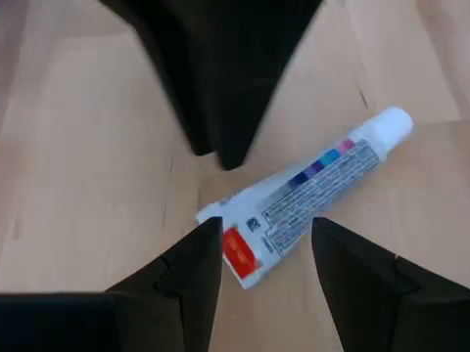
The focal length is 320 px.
Q: How far ahead of the fingertips, along the gripper's axis, is the white tube seen at (303, 196)?
A: 2.8 cm.
Q: Please say if the white tube seen at (303, 196) is on the left or right of the tool.
A: Right.
